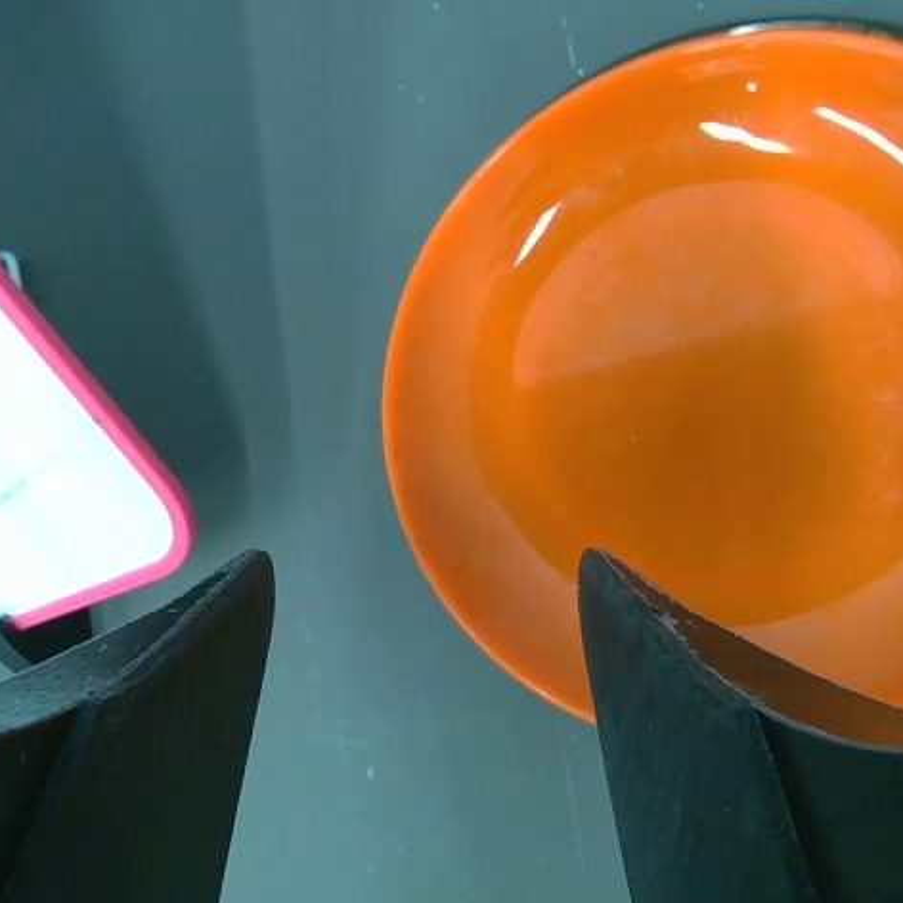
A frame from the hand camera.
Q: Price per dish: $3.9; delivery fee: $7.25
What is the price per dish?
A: The price per dish is $3.9.
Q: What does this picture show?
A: It shows a glossy orange dish and part of a pink-rimmed white object on a dark surface, with two dark gripper fingers in the foreground.
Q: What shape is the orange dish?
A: Round, like a circle
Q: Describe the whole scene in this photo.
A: A shiny orange dish sits on a dark grey-green surface, running off the right side of the view. A white object with a pinkish-red rim is partly visible at the left. Two dark gripper fingers reach in from the bottom corners.
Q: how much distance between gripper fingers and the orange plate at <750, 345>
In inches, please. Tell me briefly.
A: 3.6 inches in a straight line.
